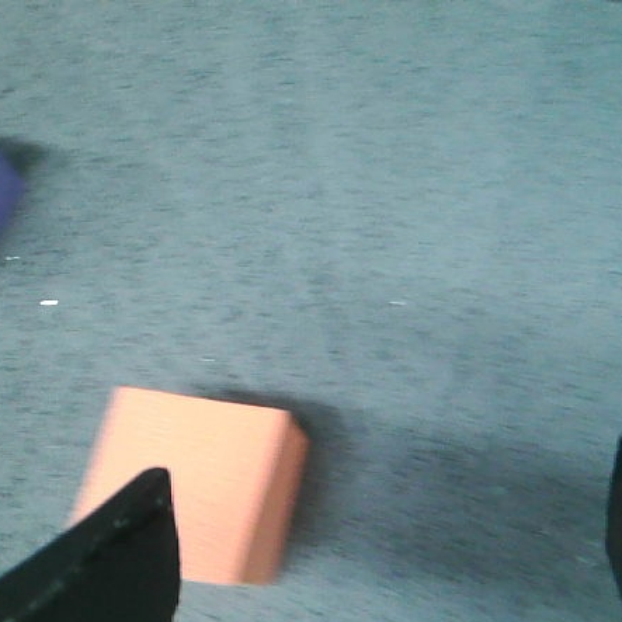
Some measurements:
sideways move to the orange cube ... 5.3 cm to the left
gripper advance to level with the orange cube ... 10.5 cm
